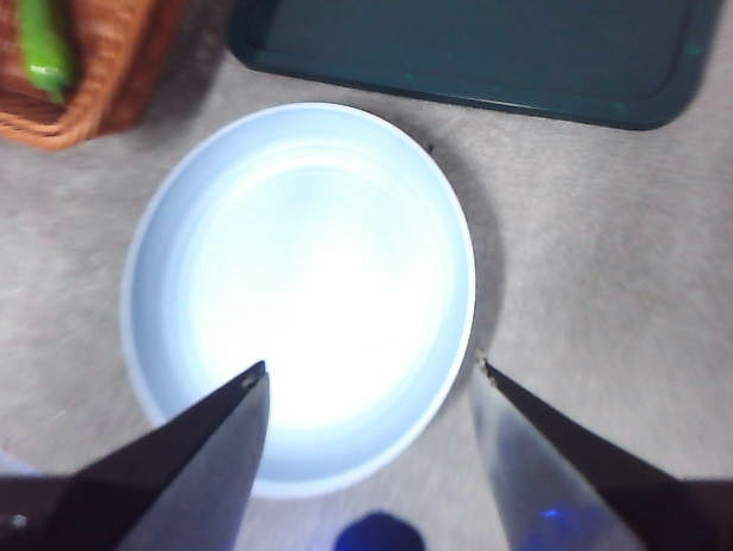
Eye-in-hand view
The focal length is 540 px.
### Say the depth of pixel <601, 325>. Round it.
25 cm.

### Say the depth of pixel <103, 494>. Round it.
6 cm.

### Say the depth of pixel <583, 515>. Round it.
8 cm.

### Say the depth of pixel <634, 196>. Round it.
26 cm.

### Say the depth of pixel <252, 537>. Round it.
29 cm.

